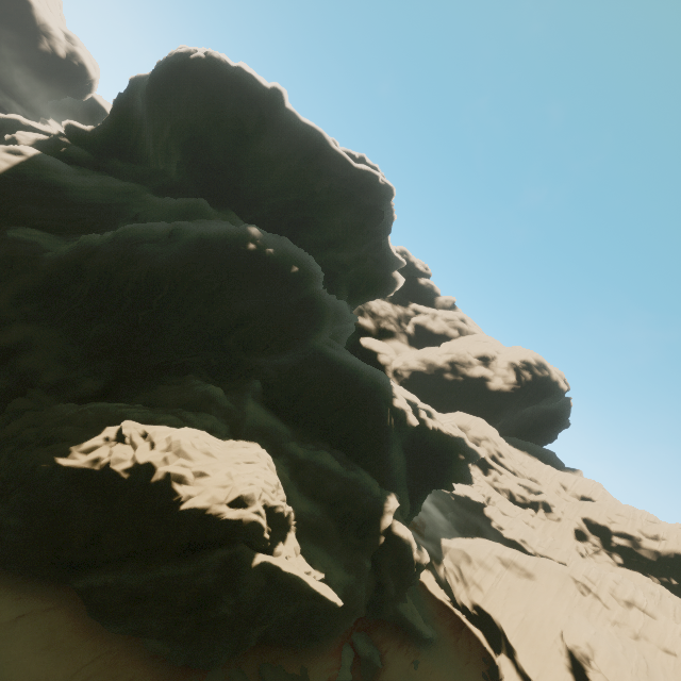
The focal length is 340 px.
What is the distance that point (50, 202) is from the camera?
115 ft

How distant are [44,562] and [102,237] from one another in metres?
24.1

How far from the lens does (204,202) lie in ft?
125

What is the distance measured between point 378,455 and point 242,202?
35612 millimetres

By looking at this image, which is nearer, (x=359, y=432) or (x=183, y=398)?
(x=183, y=398)

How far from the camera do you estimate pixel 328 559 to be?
22219 mm

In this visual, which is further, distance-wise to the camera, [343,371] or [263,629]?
[343,371]

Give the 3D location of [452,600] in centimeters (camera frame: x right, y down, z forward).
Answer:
(1442, 3343, 4375)

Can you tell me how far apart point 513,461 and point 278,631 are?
192ft

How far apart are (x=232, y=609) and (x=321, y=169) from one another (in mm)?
46699

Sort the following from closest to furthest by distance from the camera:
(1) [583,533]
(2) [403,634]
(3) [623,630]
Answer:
(2) [403,634]
(3) [623,630]
(1) [583,533]

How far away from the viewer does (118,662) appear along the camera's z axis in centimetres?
1560

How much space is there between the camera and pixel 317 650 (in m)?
23.6

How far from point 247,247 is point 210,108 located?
26.4 meters

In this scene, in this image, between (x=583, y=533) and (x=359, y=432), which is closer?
(x=359, y=432)

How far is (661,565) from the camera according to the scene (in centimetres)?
4762

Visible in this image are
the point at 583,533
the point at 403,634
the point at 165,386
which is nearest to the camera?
the point at 165,386

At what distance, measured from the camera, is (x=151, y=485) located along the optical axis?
14992 millimetres

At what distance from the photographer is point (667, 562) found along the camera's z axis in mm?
47719

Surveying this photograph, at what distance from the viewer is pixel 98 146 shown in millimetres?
46219

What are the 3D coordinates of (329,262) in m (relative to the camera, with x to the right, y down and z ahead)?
(-1.78, -12.45, 54.19)

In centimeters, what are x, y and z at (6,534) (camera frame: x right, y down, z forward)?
(-1433, 834, 1462)

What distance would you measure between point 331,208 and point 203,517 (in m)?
41.6
